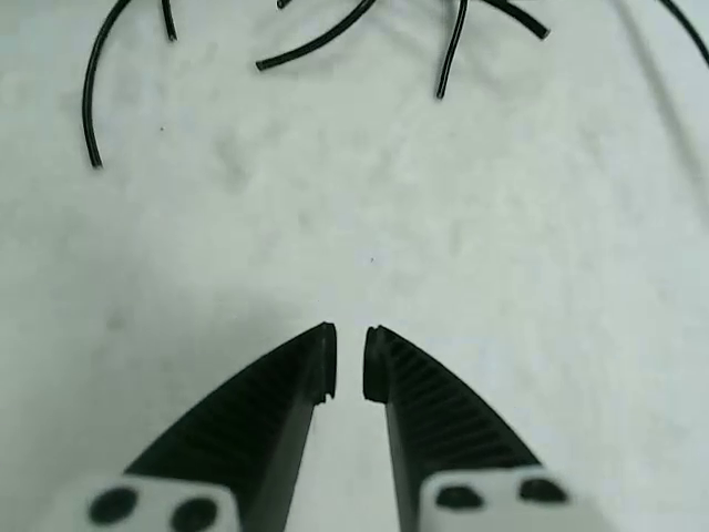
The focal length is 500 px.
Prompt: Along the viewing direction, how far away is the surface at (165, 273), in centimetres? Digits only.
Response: 21

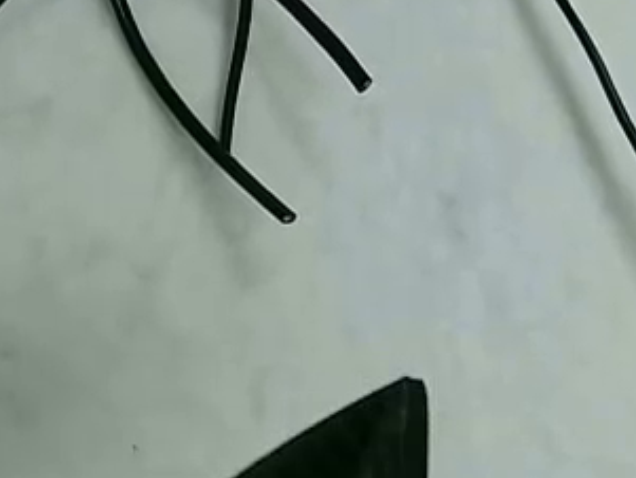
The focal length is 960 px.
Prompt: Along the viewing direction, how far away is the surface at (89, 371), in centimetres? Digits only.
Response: 27

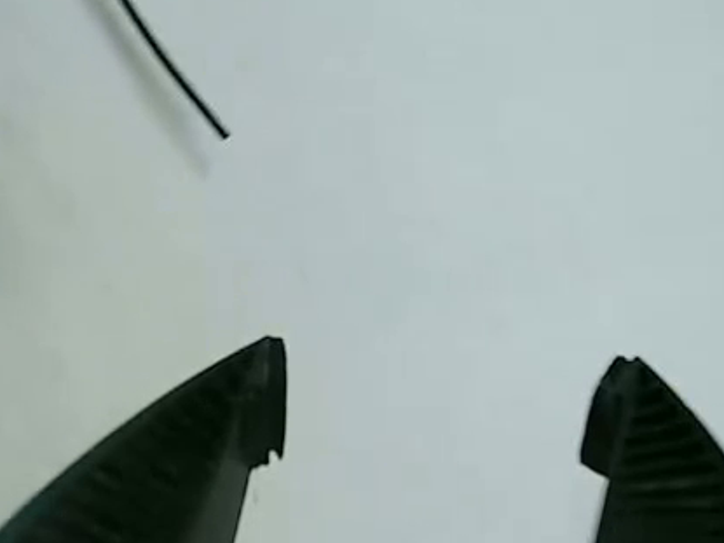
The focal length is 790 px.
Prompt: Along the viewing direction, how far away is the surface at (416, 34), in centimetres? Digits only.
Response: 33

